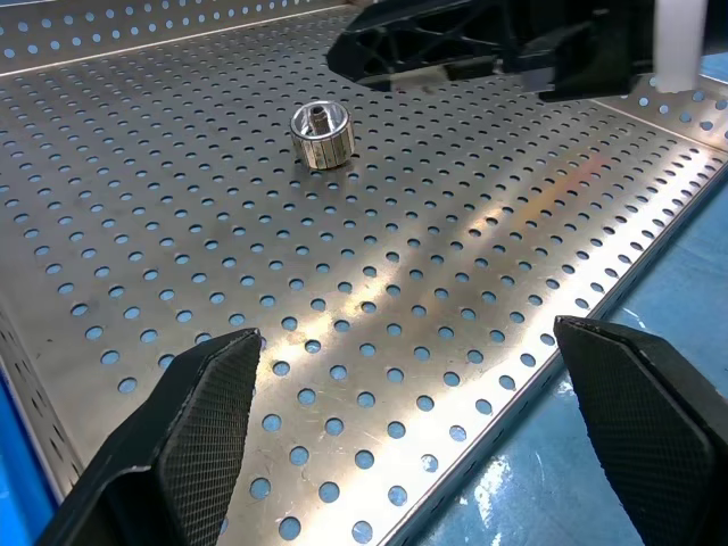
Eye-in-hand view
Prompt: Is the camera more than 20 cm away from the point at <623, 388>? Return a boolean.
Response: false

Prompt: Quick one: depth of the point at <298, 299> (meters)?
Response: 0.198

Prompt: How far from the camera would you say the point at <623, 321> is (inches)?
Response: 8.6

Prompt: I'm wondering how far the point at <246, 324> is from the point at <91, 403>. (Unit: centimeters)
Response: 6.1

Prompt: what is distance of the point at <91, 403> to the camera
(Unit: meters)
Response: 0.158

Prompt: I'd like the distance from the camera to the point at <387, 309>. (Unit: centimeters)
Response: 19.7

